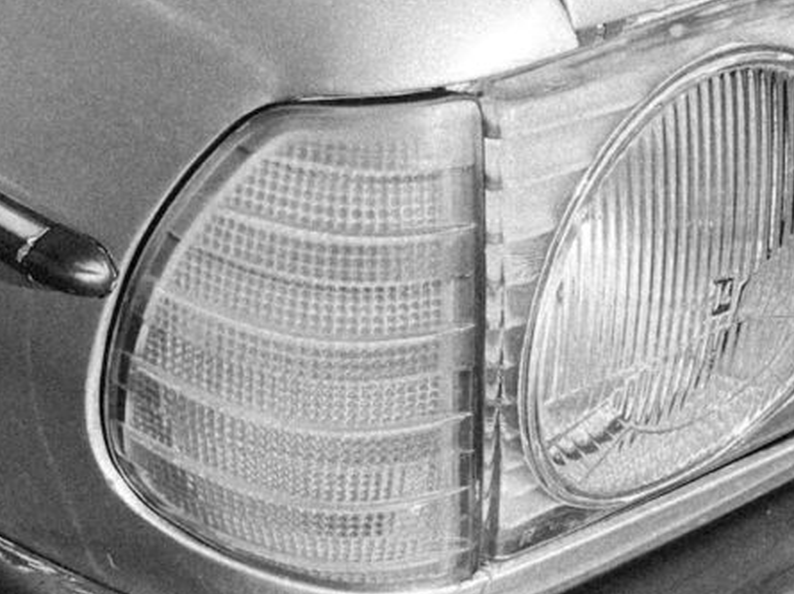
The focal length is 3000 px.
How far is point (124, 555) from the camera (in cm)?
130.4
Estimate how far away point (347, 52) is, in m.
1.18
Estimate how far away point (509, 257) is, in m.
1.21
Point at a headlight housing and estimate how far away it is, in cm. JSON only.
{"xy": [609, 261], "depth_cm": 124.0}
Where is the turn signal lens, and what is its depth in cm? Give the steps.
Pixel: (314, 348)
Edge pixels: (288, 569), (345, 109)
Size in pixels = sqrt((345 - 288)**2 + (569 - 109)**2) = 464 px
Actual size ~ 18.9 cm
Distance from the camera = focal length * actual size / size in pixels = 3000 * 18.9 / 464 = 122.2 cm
